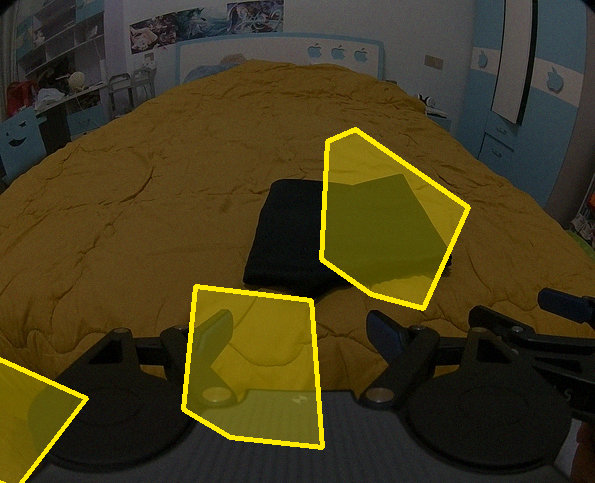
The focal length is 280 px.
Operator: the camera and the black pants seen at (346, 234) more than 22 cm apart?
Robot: yes
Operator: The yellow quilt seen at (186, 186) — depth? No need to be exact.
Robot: Close to 49 cm.
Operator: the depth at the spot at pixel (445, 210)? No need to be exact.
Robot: Its depth is about 43 cm.
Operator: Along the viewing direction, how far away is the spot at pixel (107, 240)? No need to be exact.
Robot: The camera is 32 cm from the spot at pixel (107, 240).
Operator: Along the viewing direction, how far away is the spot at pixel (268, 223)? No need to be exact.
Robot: Around 34 cm.
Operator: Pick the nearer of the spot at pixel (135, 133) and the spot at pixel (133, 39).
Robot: Closer: the spot at pixel (135, 133)
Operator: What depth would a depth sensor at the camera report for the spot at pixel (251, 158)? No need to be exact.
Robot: 60 cm or so.
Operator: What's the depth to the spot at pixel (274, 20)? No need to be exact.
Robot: Estimated at 149 cm.
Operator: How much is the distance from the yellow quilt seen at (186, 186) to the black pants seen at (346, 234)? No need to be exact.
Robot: I'd say 33 cm.
